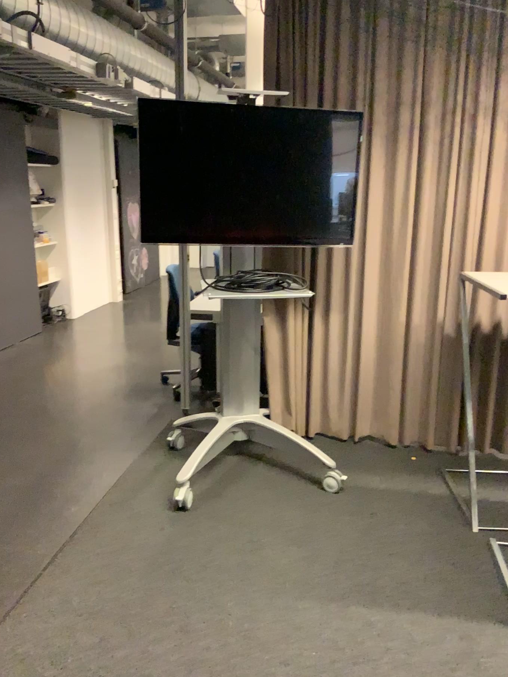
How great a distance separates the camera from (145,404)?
4.20 m

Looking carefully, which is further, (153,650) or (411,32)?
(411,32)

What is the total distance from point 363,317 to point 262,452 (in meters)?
0.96

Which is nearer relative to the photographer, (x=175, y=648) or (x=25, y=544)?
(x=175, y=648)

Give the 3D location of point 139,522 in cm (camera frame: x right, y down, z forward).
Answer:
(-52, 84, 273)

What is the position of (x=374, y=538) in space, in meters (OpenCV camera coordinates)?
(0.53, 0.88, 2.63)

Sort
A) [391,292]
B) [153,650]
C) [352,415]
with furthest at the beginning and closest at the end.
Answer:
[352,415] > [391,292] > [153,650]

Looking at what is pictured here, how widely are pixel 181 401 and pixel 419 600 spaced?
180cm

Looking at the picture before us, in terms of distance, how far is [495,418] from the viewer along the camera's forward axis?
3.37 m

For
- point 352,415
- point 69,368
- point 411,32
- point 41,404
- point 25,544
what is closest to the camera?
point 25,544

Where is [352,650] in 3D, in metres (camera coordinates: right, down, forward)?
(0.33, 1.05, 2.01)

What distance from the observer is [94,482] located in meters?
3.07

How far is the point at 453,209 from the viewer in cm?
319

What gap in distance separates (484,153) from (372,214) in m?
0.64

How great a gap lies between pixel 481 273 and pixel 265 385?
1.36 m

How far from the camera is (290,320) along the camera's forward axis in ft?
11.3

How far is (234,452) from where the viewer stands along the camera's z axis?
11.4ft

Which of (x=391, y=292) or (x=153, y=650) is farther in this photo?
(x=391, y=292)

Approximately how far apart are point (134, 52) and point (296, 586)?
13.0 feet

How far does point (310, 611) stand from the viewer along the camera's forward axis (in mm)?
2188

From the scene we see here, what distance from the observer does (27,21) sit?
320 cm

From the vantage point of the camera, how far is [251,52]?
311 cm

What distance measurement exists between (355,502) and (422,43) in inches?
90.8
